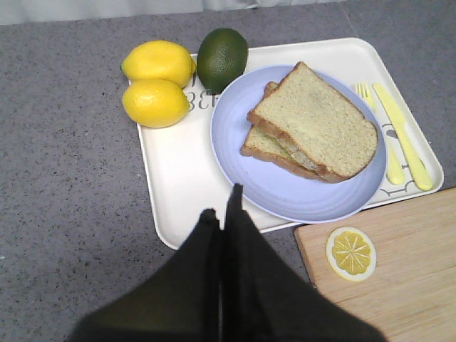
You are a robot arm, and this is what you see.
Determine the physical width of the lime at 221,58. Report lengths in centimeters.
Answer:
7.8 centimeters
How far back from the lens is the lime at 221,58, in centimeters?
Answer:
43.5 centimeters
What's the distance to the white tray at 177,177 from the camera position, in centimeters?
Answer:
41.8 centimeters
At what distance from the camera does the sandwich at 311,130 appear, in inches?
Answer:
15.8 inches
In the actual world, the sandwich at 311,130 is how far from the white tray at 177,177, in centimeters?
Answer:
16.6 centimeters
